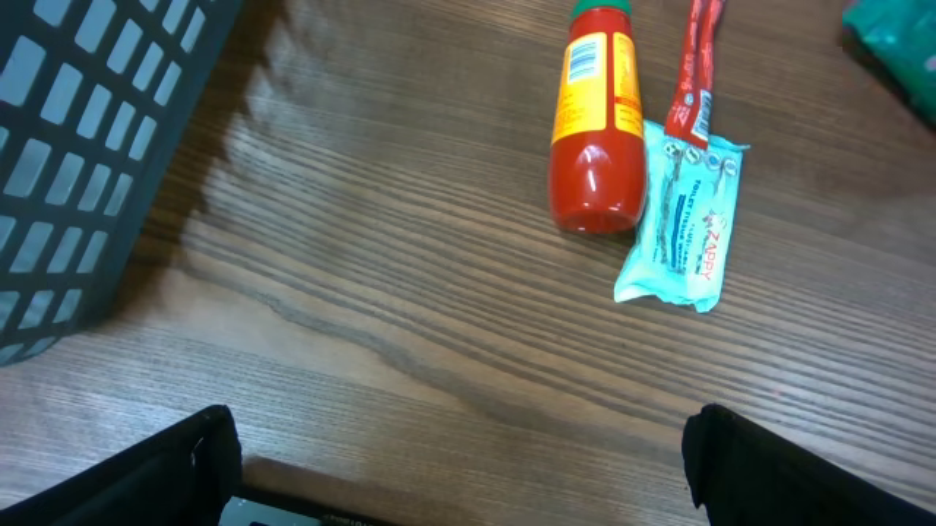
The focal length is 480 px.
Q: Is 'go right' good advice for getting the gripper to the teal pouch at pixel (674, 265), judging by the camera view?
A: yes
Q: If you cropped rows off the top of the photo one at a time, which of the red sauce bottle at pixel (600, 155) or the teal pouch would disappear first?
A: the red sauce bottle
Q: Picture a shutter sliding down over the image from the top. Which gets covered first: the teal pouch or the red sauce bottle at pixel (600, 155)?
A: the red sauce bottle
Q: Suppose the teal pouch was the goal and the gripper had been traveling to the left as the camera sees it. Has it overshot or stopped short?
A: overshot
